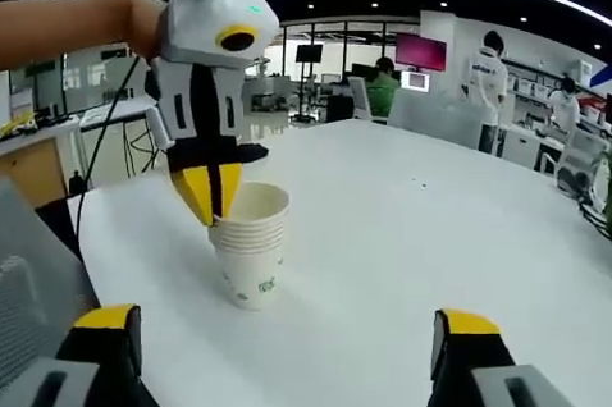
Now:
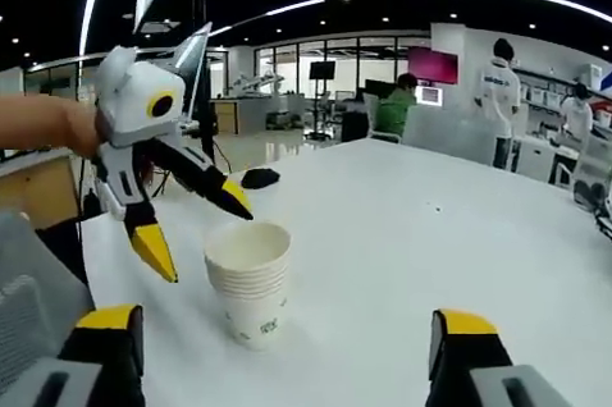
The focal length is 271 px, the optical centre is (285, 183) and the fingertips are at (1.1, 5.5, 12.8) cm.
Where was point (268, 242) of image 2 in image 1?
[268, 198]
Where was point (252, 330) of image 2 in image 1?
[250, 289]
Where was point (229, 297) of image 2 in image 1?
[230, 252]
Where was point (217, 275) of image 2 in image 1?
[218, 231]
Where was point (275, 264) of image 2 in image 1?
[275, 219]
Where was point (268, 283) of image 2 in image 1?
[268, 238]
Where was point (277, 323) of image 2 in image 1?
[274, 282]
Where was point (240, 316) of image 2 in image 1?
[238, 275]
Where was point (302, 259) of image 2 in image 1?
[294, 225]
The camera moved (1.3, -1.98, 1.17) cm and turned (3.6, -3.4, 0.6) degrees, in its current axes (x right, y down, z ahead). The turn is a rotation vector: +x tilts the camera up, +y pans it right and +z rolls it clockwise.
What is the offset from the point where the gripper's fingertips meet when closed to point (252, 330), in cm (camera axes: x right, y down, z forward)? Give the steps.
In image 1: (250, 289)
Lens distortion: too large to triangulate
Estimated depth ≈ 22.0 cm
Right of the camera ≈ -3.0 cm
Down from the camera ≈ 13.5 cm
From the fingertips = (right, down, depth) − fingertips = (-3.0, 13.5, 22.0) − (1.1, 5.5, 12.8) = (-4.1, 8.0, 9.2) cm
Between the fingers? no
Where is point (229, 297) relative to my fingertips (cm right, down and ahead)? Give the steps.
In image 1: (230, 252)
Lens distortion: too large to triangulate
Estimated depth ≈ 20.3 cm
Right of the camera ≈ -4.5 cm
Down from the camera ≈ 9.3 cm
From the fingertips = (right, down, depth) − fingertips = (-4.5, 9.3, 20.3) − (1.1, 5.5, 12.8) = (-5.6, 3.8, 7.5) cm
Between the fingers? no
